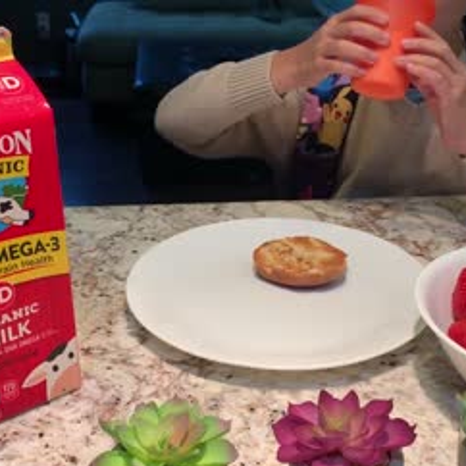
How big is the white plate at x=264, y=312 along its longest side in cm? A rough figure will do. 22
